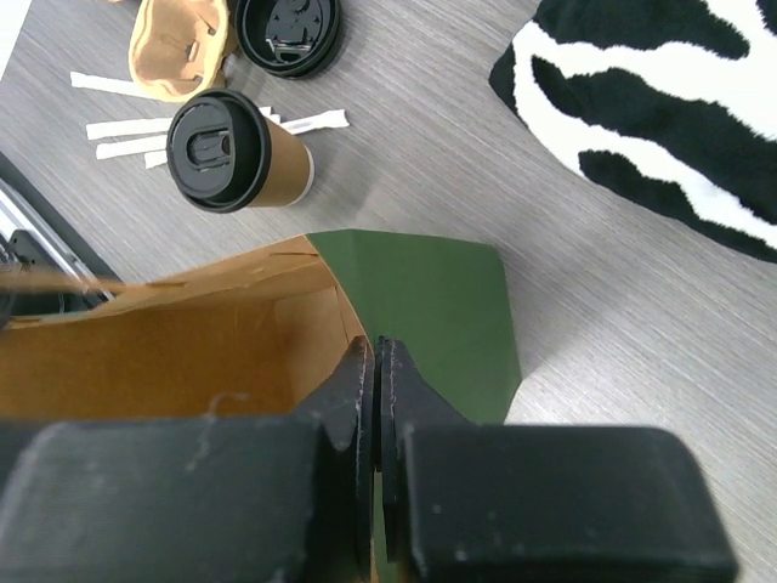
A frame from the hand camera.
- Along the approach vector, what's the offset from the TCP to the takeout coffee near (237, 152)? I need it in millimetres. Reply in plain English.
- Around 196 mm to go.
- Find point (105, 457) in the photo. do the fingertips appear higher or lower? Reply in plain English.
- The fingertips are higher in the photo.
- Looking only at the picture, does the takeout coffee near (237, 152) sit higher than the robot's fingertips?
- Yes.
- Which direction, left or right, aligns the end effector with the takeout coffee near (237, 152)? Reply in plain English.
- From what I can see, left.
